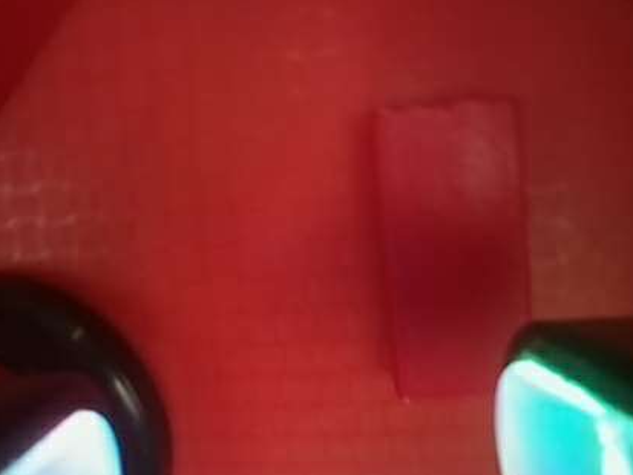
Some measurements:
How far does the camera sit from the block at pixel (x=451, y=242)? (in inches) 4.0
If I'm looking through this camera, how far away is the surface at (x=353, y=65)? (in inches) 4.3
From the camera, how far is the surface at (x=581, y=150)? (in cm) 10.8
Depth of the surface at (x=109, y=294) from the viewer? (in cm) 12.2
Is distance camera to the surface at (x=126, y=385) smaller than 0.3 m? Yes
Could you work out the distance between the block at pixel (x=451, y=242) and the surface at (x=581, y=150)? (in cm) 3.7
